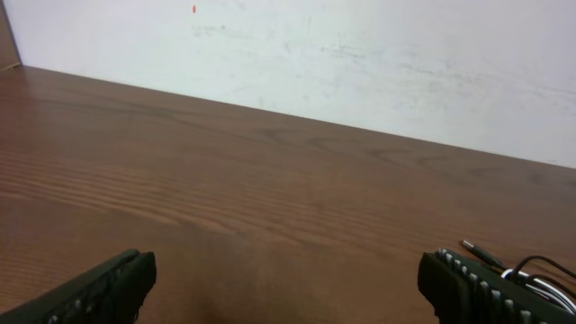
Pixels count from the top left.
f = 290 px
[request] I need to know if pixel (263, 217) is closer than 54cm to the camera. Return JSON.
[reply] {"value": true}
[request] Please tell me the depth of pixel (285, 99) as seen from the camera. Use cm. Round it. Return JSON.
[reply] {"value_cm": 60}
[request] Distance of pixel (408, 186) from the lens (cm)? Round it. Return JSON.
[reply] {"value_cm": 46}
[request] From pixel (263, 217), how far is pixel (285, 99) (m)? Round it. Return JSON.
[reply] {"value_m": 0.32}
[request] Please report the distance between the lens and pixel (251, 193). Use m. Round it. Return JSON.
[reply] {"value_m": 0.38}
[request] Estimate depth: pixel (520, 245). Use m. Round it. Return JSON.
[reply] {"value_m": 0.39}
